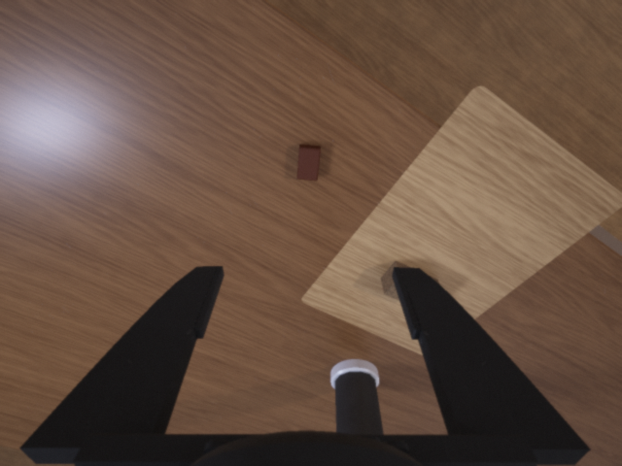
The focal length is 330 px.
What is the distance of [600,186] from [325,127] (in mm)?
346

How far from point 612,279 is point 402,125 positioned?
1.333 feet

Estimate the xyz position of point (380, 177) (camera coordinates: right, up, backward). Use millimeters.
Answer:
(86, 69, -403)

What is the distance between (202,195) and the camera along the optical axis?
42.4cm

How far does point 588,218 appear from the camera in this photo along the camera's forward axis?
0.43m

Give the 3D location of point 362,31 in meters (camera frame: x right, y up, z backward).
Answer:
(0.156, 0.616, -1.001)

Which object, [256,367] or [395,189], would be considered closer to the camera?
[395,189]

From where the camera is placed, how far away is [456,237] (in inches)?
17.68

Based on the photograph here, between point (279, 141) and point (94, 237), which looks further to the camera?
point (94, 237)

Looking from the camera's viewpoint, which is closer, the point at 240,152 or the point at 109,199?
the point at 240,152

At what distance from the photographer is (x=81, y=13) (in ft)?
1.04

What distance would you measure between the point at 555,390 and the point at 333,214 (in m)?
0.60

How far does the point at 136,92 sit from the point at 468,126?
1.208ft

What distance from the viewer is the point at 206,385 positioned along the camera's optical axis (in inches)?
26.25

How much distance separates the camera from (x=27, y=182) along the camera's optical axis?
0.42 metres

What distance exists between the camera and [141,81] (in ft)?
1.15

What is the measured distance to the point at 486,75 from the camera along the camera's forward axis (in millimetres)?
1058
